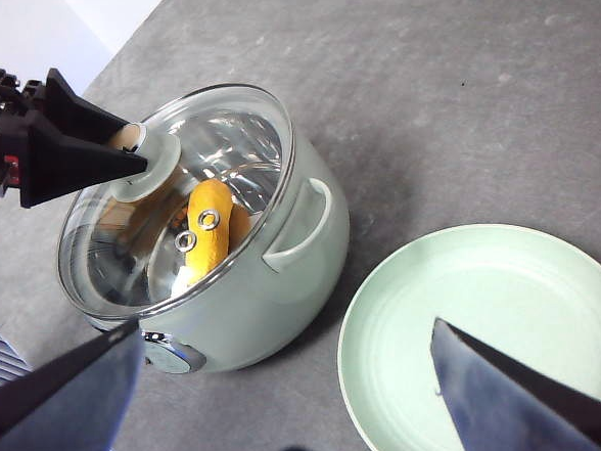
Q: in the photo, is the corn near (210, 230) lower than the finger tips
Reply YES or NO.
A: NO
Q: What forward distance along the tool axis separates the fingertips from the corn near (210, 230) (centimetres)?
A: 26.4 cm
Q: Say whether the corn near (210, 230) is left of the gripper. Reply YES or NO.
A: YES
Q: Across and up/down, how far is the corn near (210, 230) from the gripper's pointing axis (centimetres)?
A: left 6.8 cm, then down 6.5 cm
